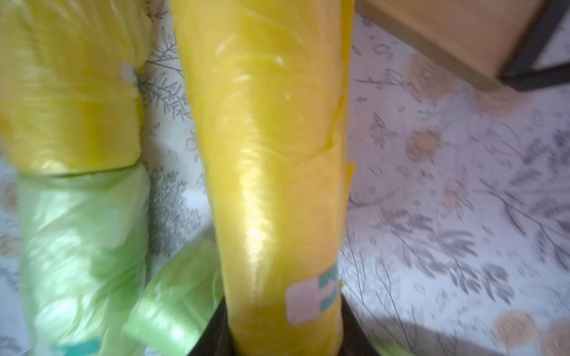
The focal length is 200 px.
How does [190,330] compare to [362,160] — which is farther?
[362,160]

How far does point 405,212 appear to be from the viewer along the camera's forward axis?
5.24 inches

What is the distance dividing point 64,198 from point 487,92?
0.23m

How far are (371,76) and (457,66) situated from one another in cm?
4.7

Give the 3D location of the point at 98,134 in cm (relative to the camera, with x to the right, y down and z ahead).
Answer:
(-8.6, -1.7, 9.3)

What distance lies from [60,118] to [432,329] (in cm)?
24.9

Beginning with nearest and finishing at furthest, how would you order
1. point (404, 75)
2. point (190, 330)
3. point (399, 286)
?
point (190, 330) → point (404, 75) → point (399, 286)

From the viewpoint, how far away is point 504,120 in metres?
0.12

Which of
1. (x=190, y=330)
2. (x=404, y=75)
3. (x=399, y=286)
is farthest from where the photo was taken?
(x=399, y=286)

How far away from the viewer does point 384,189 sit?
13.1cm

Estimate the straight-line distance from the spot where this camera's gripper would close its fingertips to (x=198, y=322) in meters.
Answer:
0.04

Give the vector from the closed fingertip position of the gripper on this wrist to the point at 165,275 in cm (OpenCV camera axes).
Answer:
(-5.9, -0.3, 0.5)

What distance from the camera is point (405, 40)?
116mm

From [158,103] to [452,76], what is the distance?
0.18 metres

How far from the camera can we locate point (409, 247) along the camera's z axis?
0.14 metres

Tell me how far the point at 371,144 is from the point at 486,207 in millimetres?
87

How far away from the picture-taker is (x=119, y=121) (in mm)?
100

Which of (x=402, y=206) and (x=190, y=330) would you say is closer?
(x=190, y=330)

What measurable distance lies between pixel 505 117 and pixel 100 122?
0.22 m

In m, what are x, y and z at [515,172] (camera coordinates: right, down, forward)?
(0.150, -0.001, 0.127)

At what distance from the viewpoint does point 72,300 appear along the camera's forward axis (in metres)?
0.10

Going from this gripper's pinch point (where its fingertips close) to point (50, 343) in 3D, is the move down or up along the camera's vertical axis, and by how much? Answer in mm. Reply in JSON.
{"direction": "down", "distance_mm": 31}

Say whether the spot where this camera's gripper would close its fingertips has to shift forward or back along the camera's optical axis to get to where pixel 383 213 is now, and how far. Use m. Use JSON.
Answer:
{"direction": "forward", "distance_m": 0.038}

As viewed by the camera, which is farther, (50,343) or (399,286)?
(399,286)

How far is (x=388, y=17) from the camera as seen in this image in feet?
0.35

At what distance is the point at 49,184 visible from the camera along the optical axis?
91 mm

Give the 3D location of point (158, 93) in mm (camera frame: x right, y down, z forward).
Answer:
(-77, -48, 125)
